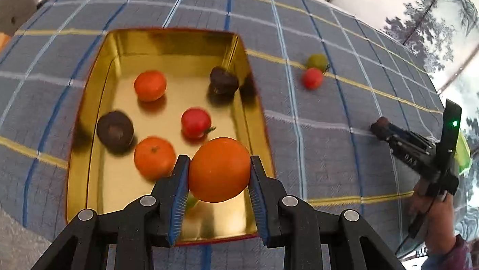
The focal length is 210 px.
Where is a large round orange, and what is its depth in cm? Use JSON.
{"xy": [219, 171], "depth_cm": 10.3}
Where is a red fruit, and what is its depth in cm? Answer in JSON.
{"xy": [312, 79], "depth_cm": 29.2}
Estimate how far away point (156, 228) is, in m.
0.063
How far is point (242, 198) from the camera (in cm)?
20.2
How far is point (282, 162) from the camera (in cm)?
23.2
